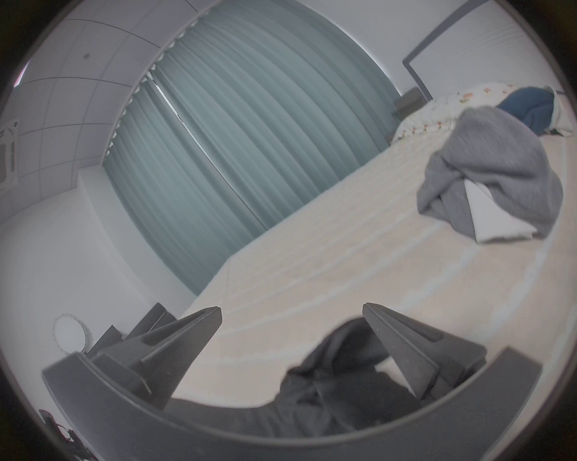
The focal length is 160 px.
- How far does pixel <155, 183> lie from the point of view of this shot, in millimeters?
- Roughly 1405 millimeters from the viewpoint.
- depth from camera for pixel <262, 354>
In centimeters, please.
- It's roughly 19.9 centimeters from the lens.
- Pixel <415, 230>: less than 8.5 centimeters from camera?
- nope
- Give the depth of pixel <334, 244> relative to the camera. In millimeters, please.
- It's roughly 350 millimeters from the lens.
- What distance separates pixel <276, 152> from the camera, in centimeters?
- The camera is 120.9 centimeters from pixel <276, 152>.
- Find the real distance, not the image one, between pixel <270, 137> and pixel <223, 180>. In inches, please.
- Best guess: 22.7 inches.
